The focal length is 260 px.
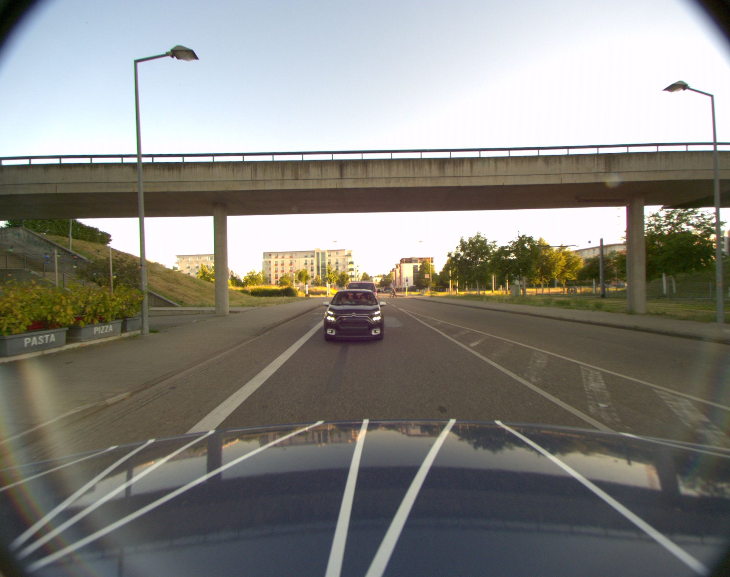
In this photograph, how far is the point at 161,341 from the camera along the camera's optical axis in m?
7.56

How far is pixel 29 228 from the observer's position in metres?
17.7

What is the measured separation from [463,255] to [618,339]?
24515 millimetres

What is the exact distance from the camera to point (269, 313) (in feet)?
47.5

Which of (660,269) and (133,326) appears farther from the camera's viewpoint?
(660,269)

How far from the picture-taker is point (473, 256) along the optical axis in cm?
2920

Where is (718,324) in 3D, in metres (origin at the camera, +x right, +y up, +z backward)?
(12.59, -1.17, -9.18)

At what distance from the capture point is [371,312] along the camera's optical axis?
696 centimetres

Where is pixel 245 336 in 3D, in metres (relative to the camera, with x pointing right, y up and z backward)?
(-3.96, -1.47, -8.41)

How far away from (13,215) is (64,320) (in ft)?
46.6

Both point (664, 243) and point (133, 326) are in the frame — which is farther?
point (664, 243)

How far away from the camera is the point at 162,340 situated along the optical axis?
769 cm

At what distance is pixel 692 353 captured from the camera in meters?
6.25

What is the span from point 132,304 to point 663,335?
54.5 feet

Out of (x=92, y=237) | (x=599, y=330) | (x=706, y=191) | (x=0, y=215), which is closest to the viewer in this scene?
(x=599, y=330)

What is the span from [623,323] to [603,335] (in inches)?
140

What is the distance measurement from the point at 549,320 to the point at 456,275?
68.1 feet

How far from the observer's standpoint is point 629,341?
7704 mm

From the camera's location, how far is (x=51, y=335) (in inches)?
230

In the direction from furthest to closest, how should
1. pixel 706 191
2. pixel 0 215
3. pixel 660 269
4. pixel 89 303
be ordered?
pixel 660 269
pixel 0 215
pixel 706 191
pixel 89 303

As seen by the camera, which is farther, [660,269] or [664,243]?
[660,269]

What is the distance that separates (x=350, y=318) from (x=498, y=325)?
7556 millimetres

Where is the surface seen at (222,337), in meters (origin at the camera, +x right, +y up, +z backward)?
(-4.69, -1.48, -8.33)
